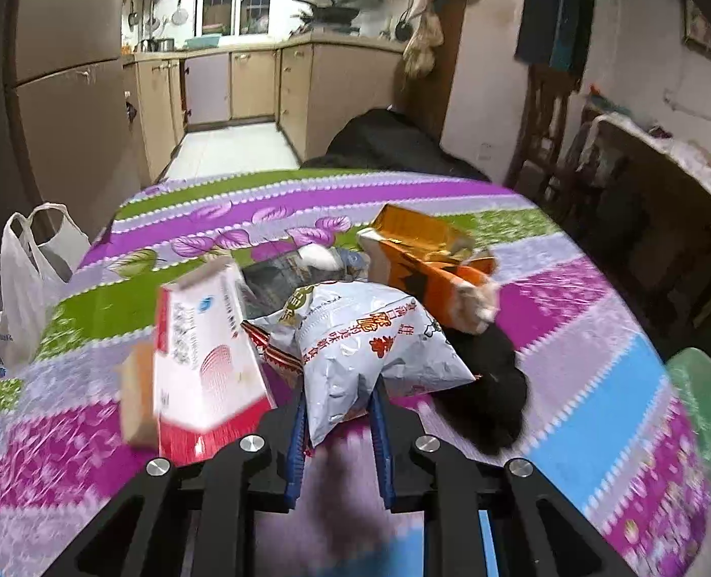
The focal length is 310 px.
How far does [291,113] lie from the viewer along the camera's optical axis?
1.724 meters

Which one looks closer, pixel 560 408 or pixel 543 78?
pixel 560 408

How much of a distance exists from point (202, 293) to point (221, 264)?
0.024 meters

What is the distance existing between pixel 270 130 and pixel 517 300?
2630 millimetres

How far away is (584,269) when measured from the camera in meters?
0.308

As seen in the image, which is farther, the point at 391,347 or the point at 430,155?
the point at 430,155

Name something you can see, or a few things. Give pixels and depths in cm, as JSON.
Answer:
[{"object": "small tan box", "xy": [135, 395], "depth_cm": 11.9}, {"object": "black cloth", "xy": [487, 388], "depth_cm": 14.3}, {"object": "torn orange carton", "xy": [432, 273], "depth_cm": 15.9}, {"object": "white snack bag", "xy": [366, 344], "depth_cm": 10.5}, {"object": "dark crumpled wrapper", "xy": [280, 277], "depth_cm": 20.2}]

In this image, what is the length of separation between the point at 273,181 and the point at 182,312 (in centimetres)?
24.8

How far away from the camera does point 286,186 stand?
1.142 ft

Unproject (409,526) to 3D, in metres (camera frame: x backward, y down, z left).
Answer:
(-0.114, 0.111, -0.027)

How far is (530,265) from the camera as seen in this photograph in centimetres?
28.9

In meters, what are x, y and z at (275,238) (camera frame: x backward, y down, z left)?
(-0.266, -0.044, 0.069)

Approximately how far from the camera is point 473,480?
0.196 ft

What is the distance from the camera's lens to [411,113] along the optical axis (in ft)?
4.549

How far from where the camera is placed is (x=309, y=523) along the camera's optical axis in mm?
112

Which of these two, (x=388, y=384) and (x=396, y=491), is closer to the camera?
(x=396, y=491)

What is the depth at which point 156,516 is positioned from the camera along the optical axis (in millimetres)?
42

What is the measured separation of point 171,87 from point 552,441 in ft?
7.872
